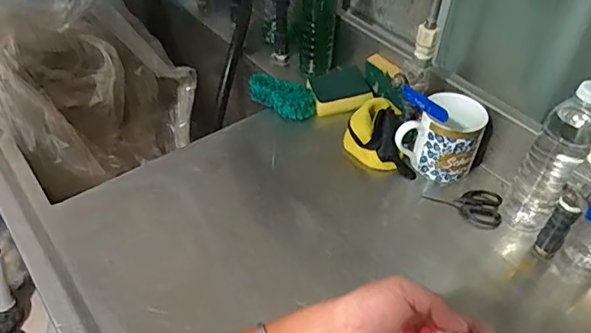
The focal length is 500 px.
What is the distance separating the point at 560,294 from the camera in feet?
2.15

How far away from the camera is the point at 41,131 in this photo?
0.85 m

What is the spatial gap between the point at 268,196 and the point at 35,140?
1.347 ft

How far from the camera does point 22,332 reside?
1.47 m

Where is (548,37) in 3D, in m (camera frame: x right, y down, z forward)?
(0.361, -0.184, 0.716)

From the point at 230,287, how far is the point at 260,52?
0.52m

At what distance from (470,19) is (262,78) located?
1.158 ft

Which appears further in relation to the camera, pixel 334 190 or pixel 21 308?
pixel 21 308

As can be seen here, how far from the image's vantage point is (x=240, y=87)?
3.330ft

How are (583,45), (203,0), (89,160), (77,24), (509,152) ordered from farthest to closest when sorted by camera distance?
(203,0), (77,24), (89,160), (509,152), (583,45)

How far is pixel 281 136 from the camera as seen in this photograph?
32.42 inches

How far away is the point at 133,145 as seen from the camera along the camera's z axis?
1226 mm

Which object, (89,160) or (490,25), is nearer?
(490,25)

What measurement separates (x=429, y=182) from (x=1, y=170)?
66.5cm

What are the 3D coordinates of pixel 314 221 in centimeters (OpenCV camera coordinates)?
(2.5, 7.4, 67.5)

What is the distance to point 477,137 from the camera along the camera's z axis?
2.263 feet

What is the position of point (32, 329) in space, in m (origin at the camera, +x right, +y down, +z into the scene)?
(-0.777, 0.482, 1.478)

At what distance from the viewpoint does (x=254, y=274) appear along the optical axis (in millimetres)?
638

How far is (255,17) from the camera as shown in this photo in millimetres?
980

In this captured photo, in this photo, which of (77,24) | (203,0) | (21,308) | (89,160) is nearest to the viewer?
(89,160)

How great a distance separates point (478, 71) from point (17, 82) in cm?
74.8

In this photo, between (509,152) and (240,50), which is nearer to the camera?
(509,152)

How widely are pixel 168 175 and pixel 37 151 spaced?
271 mm
